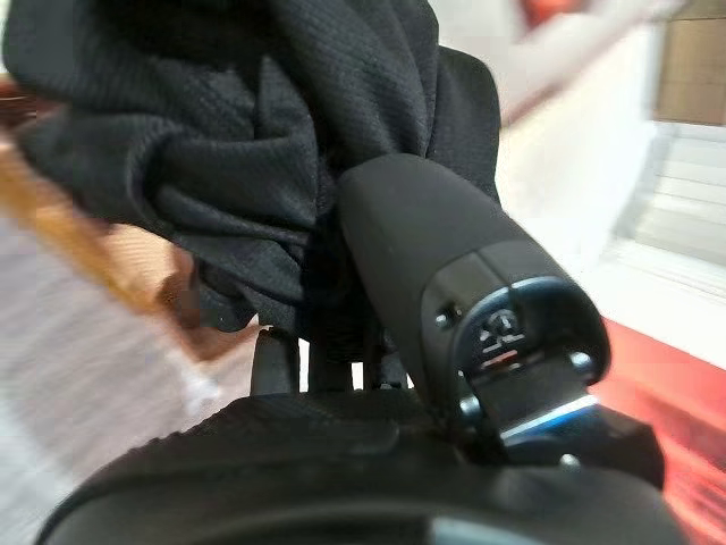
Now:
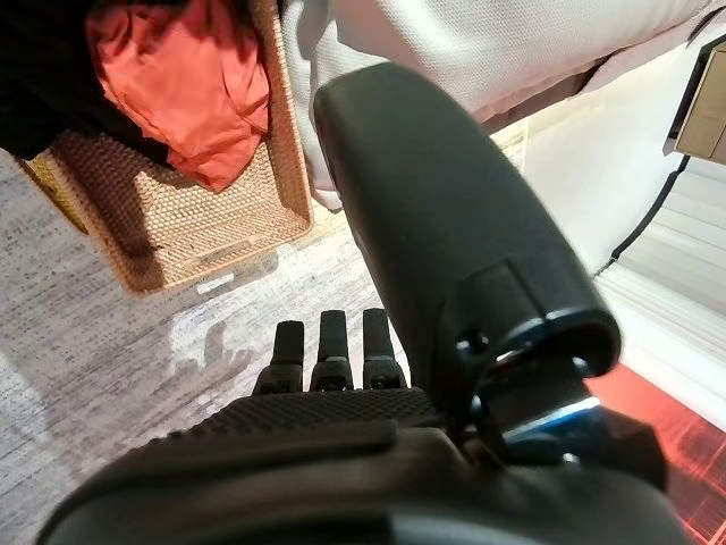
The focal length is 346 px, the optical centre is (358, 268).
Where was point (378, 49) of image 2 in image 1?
hidden
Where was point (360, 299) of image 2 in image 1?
hidden
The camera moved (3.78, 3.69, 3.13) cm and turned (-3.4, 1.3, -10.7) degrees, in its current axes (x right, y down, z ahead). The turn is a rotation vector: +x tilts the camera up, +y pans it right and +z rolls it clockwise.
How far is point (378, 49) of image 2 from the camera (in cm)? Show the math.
Match in image 1: hidden, so can't triangulate
Depth ≈ 36.1 cm
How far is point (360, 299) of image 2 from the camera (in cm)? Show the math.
Match in image 1: hidden, so can't triangulate
Depth ≈ 110.3 cm
